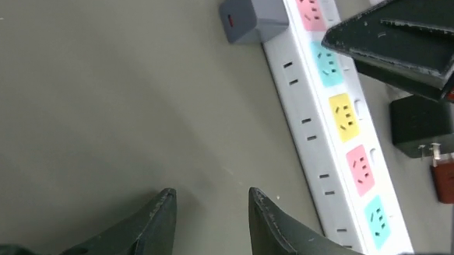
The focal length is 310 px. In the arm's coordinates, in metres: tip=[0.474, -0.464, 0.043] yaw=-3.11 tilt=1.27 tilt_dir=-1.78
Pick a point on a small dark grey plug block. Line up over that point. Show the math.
Small dark grey plug block: at (254, 16)
Where the gripper would land: (192, 200)
Error right in the picture ≈ 0.020 m
Error up in the picture ≈ 0.109 m
Picture right, in the arm's axes = (cos(yaw), sin(yaw)) = (cos(-3.11), sin(-3.11)) = (-1.000, -0.032)
Picture up, in the arm's axes = (-sin(yaw), cos(yaw)) = (0.032, -1.000)
Move = error right × picture right + error up × picture up = 0.020 × (-1.000, -0.032) + 0.109 × (0.032, -1.000) = (-0.017, -0.110) m
New position = tip + move = (0.474, -0.464) + (-0.017, -0.110) = (0.457, -0.574) m
Distance to move = √((-0.017)² + (-0.110)²) = 0.111 m
Already lined up (within 0.02 m)? 0.111 ≥ 0.02, so no
